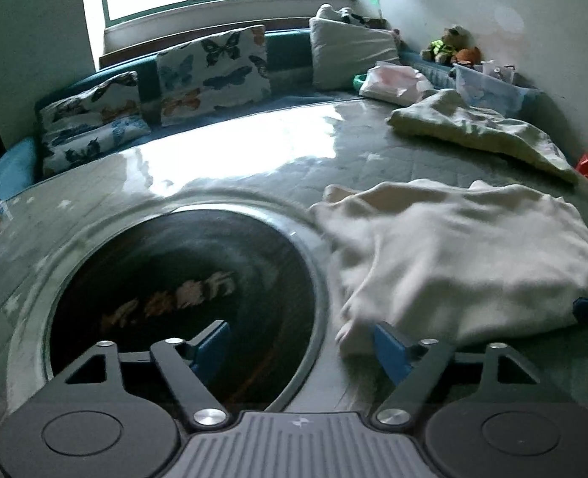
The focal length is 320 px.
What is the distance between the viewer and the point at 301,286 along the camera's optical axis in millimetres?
228

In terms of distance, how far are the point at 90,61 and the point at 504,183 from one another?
2014mm

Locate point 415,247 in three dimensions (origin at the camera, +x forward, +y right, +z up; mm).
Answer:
(207, 84, -5)

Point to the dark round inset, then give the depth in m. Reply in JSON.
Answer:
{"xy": [181, 287], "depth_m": 0.233}

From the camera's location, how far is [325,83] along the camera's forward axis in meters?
1.67

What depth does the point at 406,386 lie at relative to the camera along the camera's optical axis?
73mm

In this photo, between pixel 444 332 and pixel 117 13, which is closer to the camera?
pixel 444 332

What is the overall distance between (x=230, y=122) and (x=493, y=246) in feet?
1.41

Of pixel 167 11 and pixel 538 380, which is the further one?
pixel 167 11

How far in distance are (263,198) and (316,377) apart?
19.2 cm

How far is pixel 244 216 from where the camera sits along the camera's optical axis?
293 mm

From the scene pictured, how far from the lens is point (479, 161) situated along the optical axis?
35.9 centimetres

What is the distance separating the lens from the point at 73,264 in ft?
0.84

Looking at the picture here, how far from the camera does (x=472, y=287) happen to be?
7.08 inches

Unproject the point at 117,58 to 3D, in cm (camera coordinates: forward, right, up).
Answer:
(152.0, -112.5, 115.2)

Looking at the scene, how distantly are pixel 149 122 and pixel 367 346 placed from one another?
1716mm

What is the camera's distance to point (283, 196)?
1.019 ft

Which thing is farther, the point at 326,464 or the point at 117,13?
the point at 117,13
